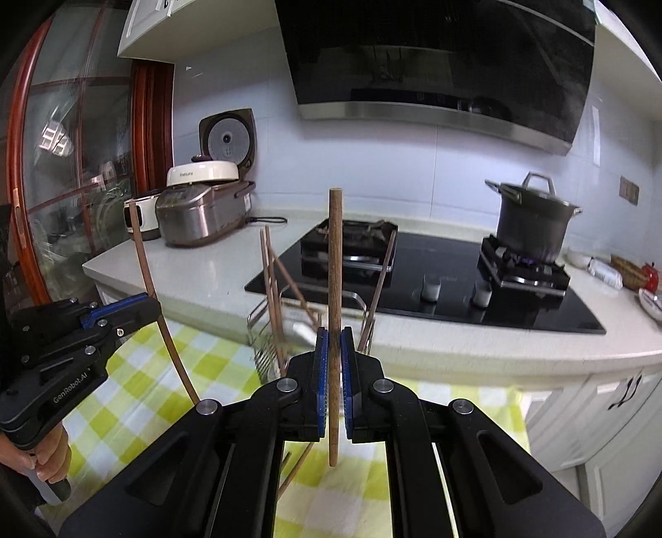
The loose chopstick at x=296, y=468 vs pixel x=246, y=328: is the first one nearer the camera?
yep
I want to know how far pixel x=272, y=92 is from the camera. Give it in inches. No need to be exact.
30 in
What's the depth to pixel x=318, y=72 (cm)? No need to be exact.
56 cm
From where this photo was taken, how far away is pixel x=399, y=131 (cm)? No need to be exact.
73 cm
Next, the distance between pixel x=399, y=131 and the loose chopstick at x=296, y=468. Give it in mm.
901 mm
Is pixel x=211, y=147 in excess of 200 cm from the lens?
nope
